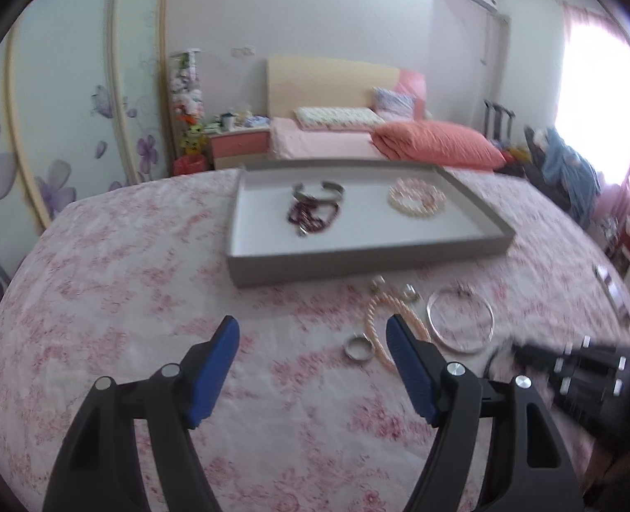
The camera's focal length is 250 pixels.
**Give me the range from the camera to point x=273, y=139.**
Estimated at 1.61 m.

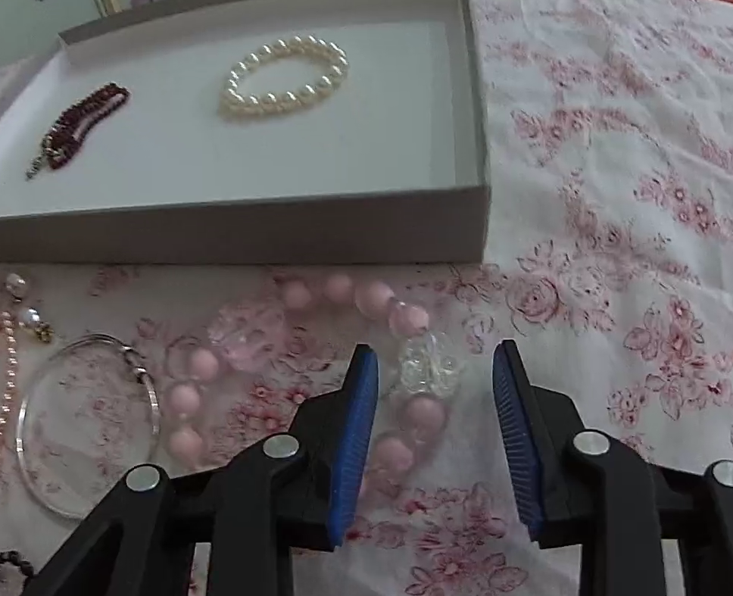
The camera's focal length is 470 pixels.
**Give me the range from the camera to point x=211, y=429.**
Estimated at 0.13 m.

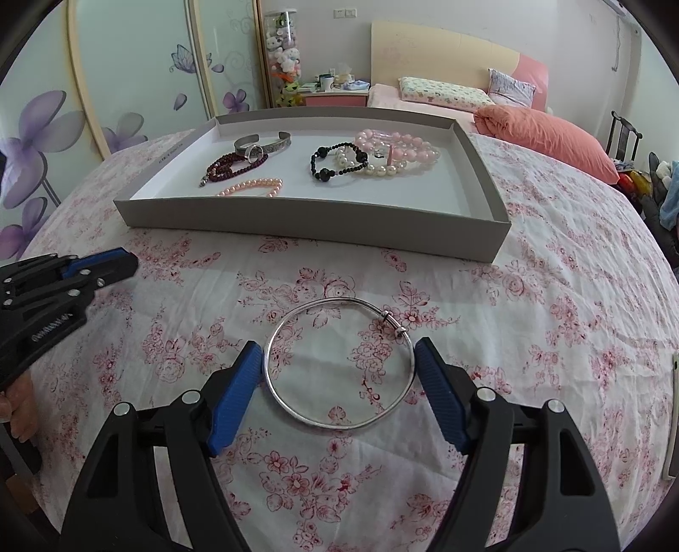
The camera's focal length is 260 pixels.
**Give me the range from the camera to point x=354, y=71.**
Estimated at 1.61 m.

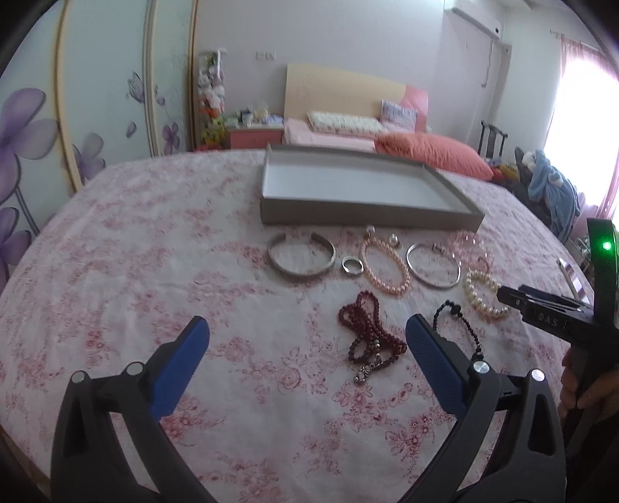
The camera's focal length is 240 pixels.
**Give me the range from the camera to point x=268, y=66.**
Estimated at 1.65 m.

